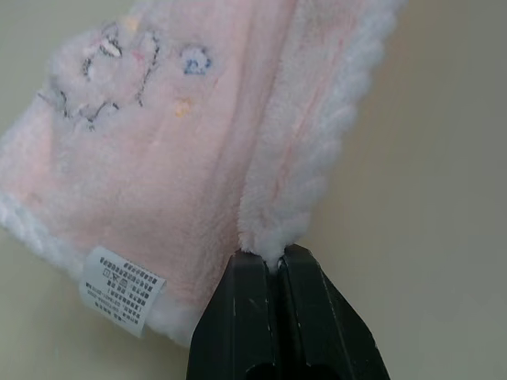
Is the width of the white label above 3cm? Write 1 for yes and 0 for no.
0

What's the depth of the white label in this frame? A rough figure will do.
10cm

